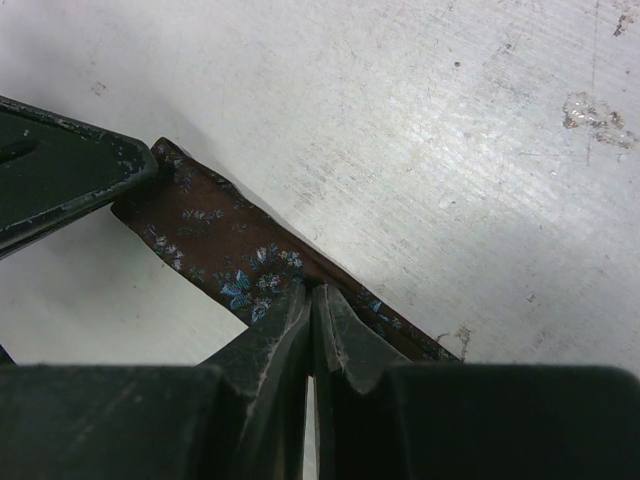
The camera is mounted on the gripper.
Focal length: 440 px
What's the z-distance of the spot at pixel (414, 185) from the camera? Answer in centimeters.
14.4 cm.
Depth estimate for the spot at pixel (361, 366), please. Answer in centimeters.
7.8 cm.
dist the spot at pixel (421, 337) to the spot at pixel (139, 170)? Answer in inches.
4.3 in.
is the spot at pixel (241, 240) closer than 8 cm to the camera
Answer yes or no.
No.
